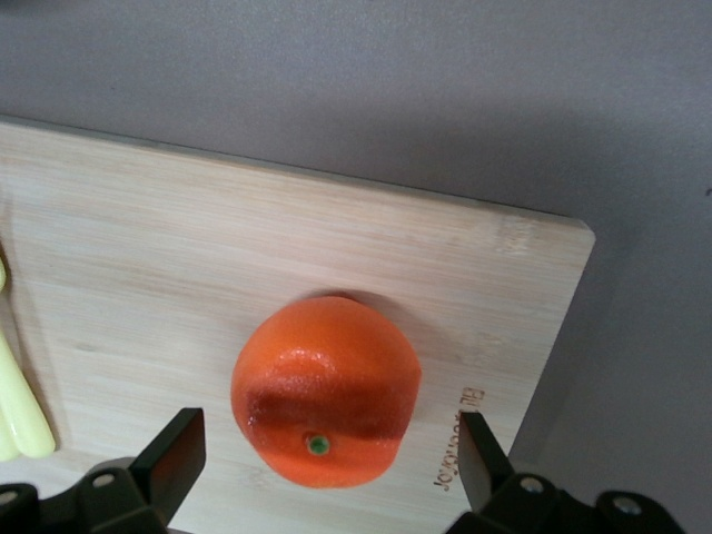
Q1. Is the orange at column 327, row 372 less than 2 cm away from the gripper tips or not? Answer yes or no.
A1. no

